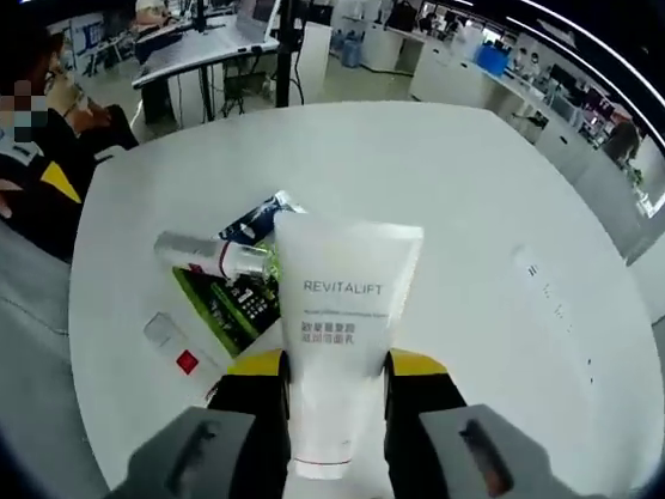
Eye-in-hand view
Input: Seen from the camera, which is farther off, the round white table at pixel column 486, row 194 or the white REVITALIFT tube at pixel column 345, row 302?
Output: the round white table
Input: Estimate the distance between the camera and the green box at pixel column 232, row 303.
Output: 8.5 inches
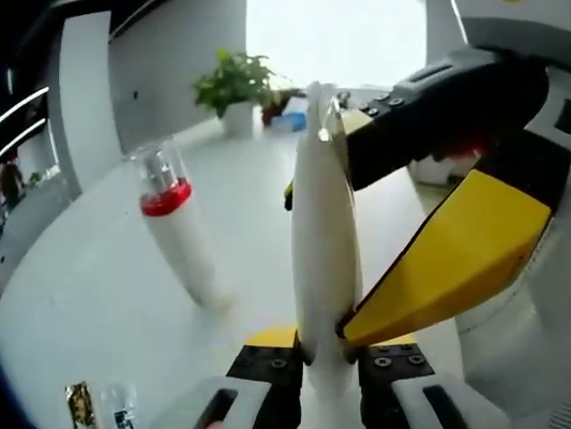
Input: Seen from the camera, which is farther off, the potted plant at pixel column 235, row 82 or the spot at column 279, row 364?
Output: the potted plant at pixel column 235, row 82
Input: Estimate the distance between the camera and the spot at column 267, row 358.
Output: 3.1 inches
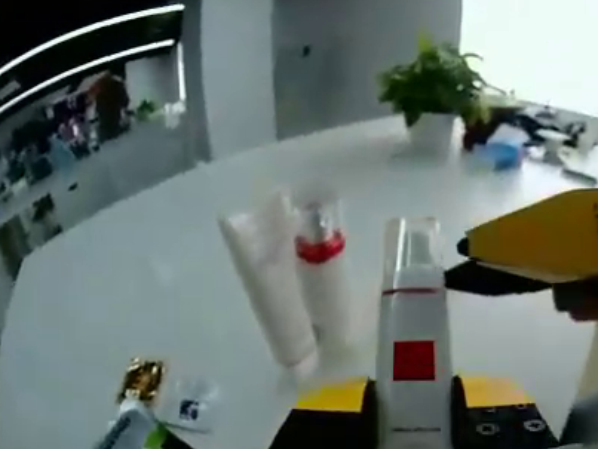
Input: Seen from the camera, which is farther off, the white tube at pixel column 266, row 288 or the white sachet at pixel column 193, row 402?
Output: the white sachet
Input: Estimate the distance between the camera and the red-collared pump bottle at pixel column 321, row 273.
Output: 10.1 inches
